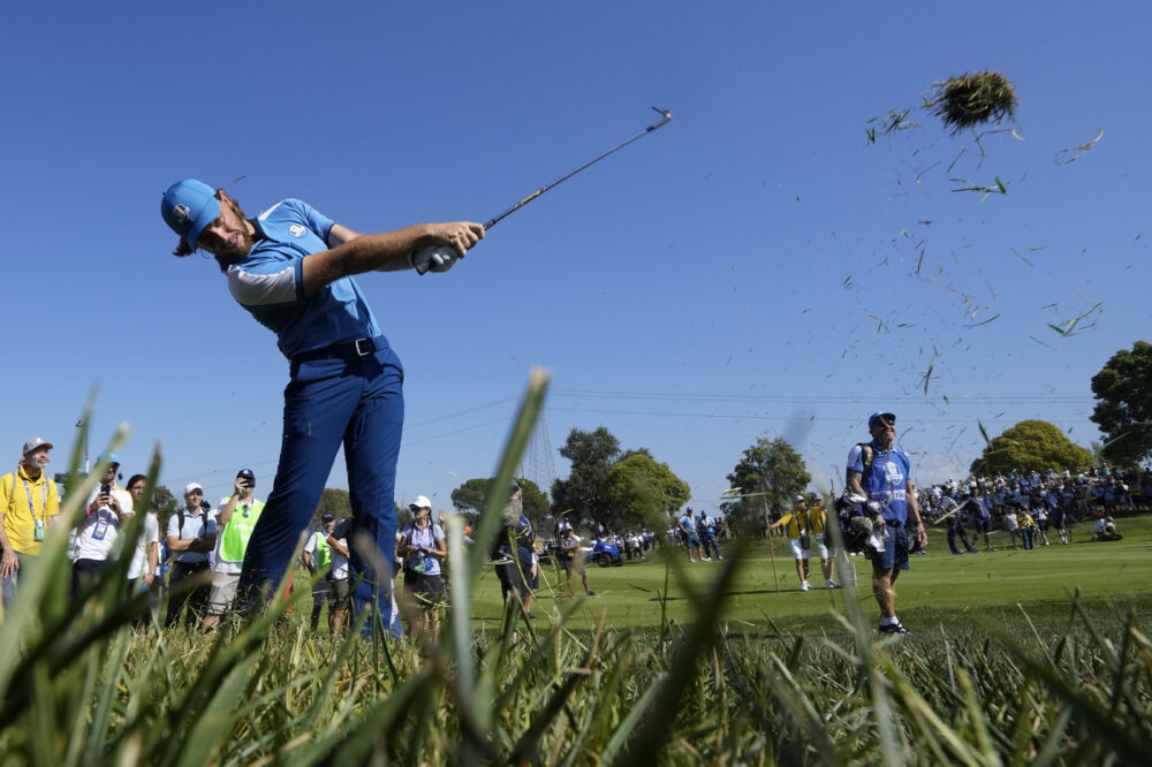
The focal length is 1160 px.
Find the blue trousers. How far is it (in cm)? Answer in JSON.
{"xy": [307, 470], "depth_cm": 356.8}
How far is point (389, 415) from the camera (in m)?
3.828
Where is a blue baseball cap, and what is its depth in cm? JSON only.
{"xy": [189, 209], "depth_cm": 366.7}
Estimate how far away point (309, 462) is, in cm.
357.5
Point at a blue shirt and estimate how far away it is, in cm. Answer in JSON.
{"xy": [286, 285], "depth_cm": 359.1}
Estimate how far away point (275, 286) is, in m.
3.602
